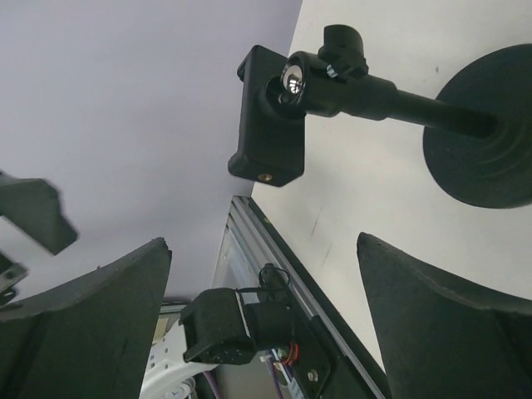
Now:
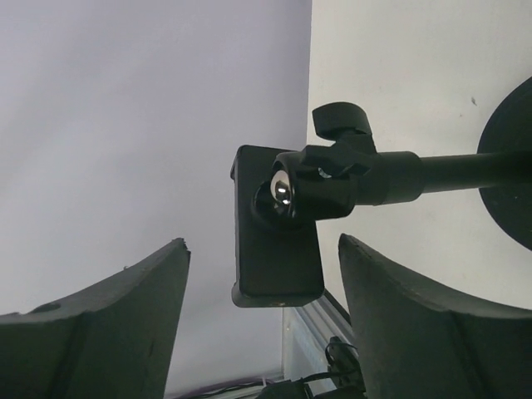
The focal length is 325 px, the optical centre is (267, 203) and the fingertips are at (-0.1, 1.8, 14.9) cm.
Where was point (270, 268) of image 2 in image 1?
[267, 145]
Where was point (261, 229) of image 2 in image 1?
[264, 113]
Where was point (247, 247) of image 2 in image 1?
[251, 125]
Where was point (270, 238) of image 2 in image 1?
[269, 123]
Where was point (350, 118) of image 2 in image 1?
[352, 40]
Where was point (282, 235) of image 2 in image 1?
[279, 123]
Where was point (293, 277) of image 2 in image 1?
[282, 156]
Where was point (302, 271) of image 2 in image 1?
[289, 153]
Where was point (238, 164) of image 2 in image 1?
[251, 60]
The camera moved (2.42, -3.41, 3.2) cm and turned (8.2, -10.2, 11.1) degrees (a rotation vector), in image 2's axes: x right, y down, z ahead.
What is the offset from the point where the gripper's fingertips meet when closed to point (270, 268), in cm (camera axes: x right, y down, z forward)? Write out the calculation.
Match in image 1: (267, 145)
Lens distortion: small
With the camera's turn undone = (267, 145) rotated by (-8.2, 10.2, -11.1) degrees = (318, 187)
Parallax in y = 187 − 268 = -81 px
Pixels from centre = 187 − 203 = -16 px
Depth = (focal length × move down − pixels from centre × move ahead) ÷ parallax = (325 × (-3.41) − (-16) × 3.2) ÷ (-81) = (-1108.25 − (-51.2)) ÷ (-81) = -1057.05 ÷ (-81) = 13.0 cm
Right of the camera = (x − centre x) × depth ÷ focal length = (270 − 267) × 13.0 ÷ 325 = 0.1 cm
Down from the camera = (y − centre y) × depth ÷ focal length = (268 − 203) × 13.0 ÷ 325 = 2.6 cm
From the fingertips = (right, down, depth) − fingertips = (0.1, 2.6, 13.0) − (-0.1, 1.8, 14.9) = (0.2, 0.8, -1.9) cm
Between the fingers? yes
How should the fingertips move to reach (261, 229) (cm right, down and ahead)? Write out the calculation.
Match in image 1: (264, 113)
Lens distortion: small
With the camera's turn undone = (264, 113) rotated by (-8.2, 10.2, -11.1) degrees = (309, 157)
Parallax in y = 157 − 229 = -72 px
Pixels from centre = 157 − 203 = -46 px
Depth = (focal length × move down − pixels from centre × move ahead) ÷ parallax = (325 × (-3.41) − (-46) × 3.2) ÷ (-72) = (-1108.25 − (-147.2)) ÷ (-72) = -961.05 ÷ (-72) = 13.3 cm
Right of the camera = (x − centre x) × depth ÷ focal length = (261 − 267) × 13.3 ÷ 325 = -0.2 cm
Down from the camera = (y − centre y) × depth ÷ focal length = (229 − 203) × 13.3 ÷ 325 = 1.1 cm
From the fingertips = (right, down, depth) − fingertips = (-0.2, 1.1, 13.3) − (-0.1, 1.8, 14.9) = (-0.1, -0.7, -1.6) cm
Between the fingers? maybe
